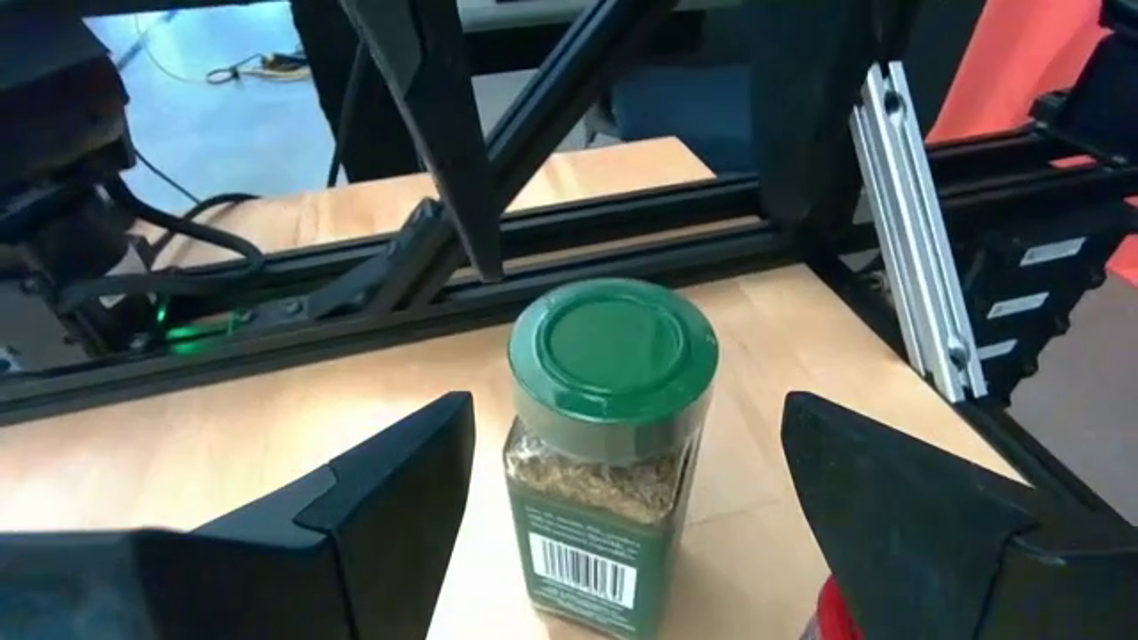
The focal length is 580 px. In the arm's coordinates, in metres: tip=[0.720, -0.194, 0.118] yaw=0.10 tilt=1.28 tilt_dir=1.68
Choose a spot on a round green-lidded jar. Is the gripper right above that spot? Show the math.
Round green-lidded jar: at (612, 443)
Where the gripper would land: (626, 442)
Error right in the picture ≈ -0.003 m
Error up in the picture ≈ -0.001 m
Picture right, in the arm's axes = (cos(yaw), sin(yaw)) = (cos(0.10), sin(0.10)) = (0.995, 0.100)
Picture up, in the arm's axes = (-sin(yaw), cos(yaw)) = (-0.100, 0.995)
Move = error right * picture right + error up * picture up = -0.003 * (0.995, 0.100) + (-0.001) * (-0.100, 0.995) = (-0.003, -0.001) m
Target = tip + move = (0.720, -0.194) + (-0.003, -0.001) = (0.717, -0.195) m
Distance to move = sqrt((-0.003)^2 + (-0.001)^2) = 0.003 m
Lined up (within 0.02 m)? 0.003 < 0.02, so yes
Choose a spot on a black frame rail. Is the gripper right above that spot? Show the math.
Black frame rail: at (532, 267)
Where the gripper would land: (626, 442)
Error right in the picture ≈ -0.034 m
Error up in the picture ≈ 0.179 m
Picture right, in the arm's axes = (cos(yaw), sin(yaw)) = (cos(0.10), sin(0.10)) = (0.995, 0.100)
Picture up, in the arm's axes = (-sin(yaw), cos(yaw)) = (-0.100, 0.995)
Move = error right * picture right + error up * picture up = -0.034 * (0.995, 0.100) + 0.179 * (-0.100, 0.995) = (-0.052, 0.175) m
Target = tip + move = (0.720, -0.194) + (-0.052, 0.175) = (0.668, -0.019) m
Distance to move = sqrt((-0.052)^2 + 0.175^2) = 0.183 m
Lined up (within 0.02 m)? 0.183 >= 0.02, so no
